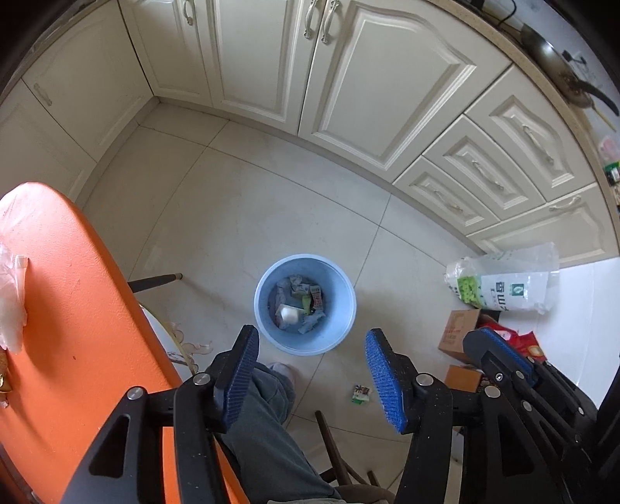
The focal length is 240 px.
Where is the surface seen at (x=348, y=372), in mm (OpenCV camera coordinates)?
(140, 378, 852)

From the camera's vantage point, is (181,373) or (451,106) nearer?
(181,373)

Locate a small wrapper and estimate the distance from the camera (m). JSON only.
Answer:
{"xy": [361, 392], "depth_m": 0.835}

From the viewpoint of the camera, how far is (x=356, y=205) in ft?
3.110

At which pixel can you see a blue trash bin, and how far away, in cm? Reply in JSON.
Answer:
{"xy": [346, 310], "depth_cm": 64.6}

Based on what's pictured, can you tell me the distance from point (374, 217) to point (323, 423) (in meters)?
0.799

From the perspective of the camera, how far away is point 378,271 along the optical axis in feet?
3.041

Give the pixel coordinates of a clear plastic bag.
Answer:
(12, 302)

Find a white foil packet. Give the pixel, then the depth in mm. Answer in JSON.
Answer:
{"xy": [288, 314], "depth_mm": 800}

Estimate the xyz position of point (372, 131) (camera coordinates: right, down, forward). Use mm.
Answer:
(196, -448, 680)

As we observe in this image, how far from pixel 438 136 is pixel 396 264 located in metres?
0.529

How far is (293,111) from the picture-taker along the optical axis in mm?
730

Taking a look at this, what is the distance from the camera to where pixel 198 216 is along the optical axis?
0.840 metres

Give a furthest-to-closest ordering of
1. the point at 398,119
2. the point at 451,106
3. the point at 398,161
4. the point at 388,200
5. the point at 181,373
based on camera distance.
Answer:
the point at 388,200, the point at 398,161, the point at 398,119, the point at 451,106, the point at 181,373

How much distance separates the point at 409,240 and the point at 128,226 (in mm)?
1169

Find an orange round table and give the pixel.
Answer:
(78, 330)

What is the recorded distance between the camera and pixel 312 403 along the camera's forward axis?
814 mm

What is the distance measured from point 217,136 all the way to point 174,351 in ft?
3.001

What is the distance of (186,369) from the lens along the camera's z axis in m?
0.351

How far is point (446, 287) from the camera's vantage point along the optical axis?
0.978 m

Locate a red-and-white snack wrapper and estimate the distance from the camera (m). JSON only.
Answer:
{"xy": [317, 296], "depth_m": 0.833}

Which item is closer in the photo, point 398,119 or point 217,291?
point 398,119

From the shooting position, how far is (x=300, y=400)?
2.651 ft
